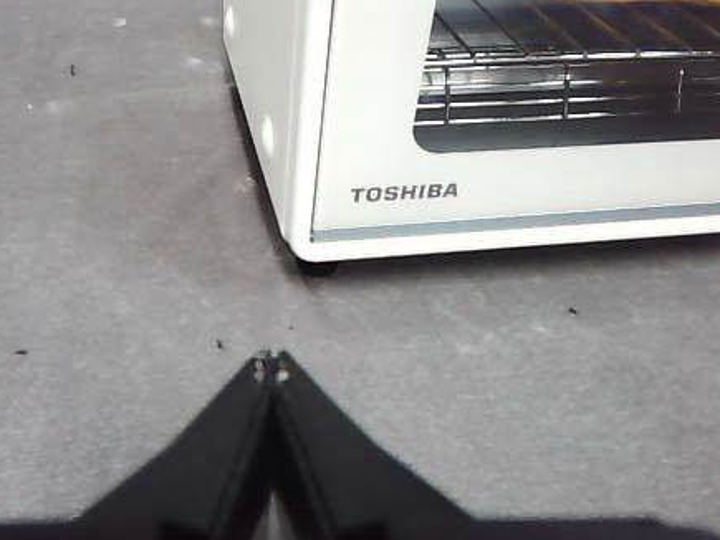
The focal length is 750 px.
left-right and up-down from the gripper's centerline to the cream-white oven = 14 cm to the right, 0 cm up
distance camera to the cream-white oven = 28 cm
